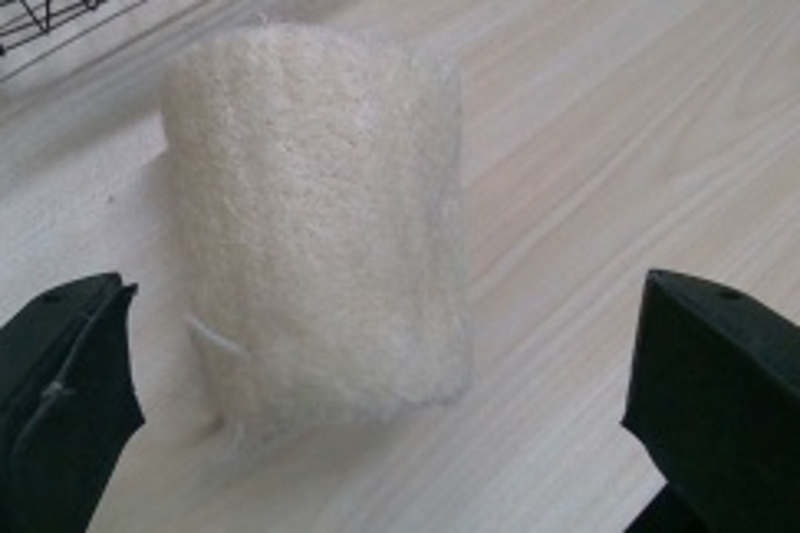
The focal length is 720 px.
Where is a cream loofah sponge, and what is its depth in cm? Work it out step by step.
Pixel: (311, 113)
Edge pixels: (301, 29), (351, 421)
Span in pixels = sqrt((351 - 301)^2 + (421 - 29)^2) = 395 px
Physical span ≈ 7.3 cm
Depth = focal length * physical span / span in pixels = 720 * 7.3 / 395 = 13.3 cm
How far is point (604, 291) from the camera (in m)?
0.22
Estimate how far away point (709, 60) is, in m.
0.25
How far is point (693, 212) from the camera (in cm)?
23.4
